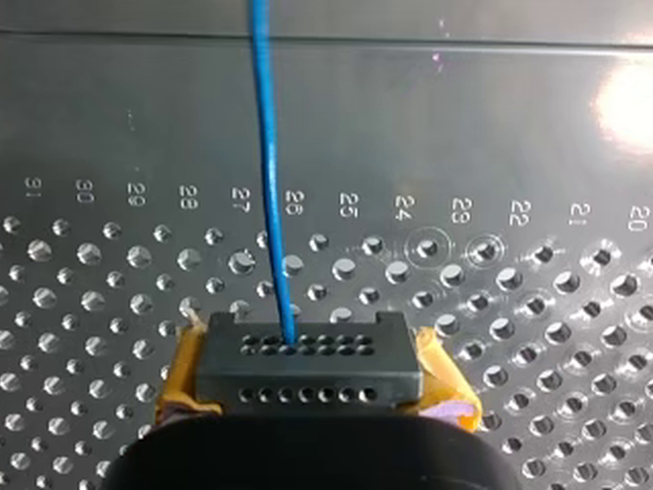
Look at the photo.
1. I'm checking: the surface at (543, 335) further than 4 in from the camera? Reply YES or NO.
YES
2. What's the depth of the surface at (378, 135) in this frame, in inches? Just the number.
8.5
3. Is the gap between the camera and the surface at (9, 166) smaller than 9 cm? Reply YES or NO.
NO
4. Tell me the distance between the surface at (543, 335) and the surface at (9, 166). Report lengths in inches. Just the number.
8.3
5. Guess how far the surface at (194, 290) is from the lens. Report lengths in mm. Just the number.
238
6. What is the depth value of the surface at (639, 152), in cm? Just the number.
21.3
